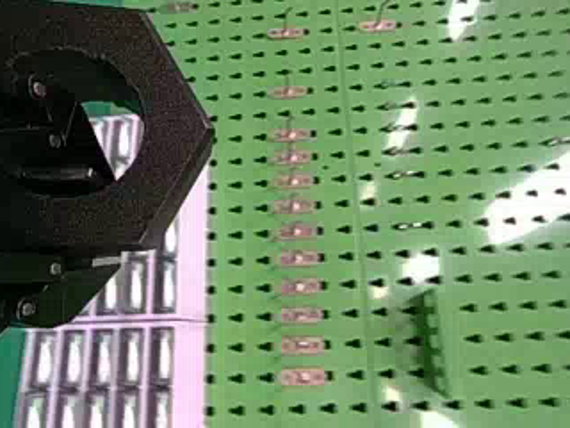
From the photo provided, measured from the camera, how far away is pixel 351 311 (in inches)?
26.36

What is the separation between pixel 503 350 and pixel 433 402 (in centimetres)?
14.3

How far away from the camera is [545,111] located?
2.475 feet

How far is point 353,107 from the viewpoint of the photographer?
78.0 cm

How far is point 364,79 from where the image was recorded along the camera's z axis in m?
0.798

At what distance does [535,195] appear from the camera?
716mm

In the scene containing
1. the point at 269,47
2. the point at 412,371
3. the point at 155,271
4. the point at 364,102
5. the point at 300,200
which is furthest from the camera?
the point at 269,47

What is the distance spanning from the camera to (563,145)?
732mm

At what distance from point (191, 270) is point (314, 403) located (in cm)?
29.5

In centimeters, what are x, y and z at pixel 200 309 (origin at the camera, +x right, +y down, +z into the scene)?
(-14.1, 15.9, 63.6)

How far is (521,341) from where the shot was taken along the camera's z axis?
63.4cm

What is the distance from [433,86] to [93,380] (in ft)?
2.585

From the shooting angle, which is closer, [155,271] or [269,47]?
[155,271]

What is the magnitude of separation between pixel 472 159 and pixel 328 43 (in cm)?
38.3

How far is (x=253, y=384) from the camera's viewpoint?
636 millimetres

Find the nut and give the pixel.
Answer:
(175,134)

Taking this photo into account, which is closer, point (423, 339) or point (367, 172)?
point (423, 339)

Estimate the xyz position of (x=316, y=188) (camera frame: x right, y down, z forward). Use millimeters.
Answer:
(58, -49, 733)
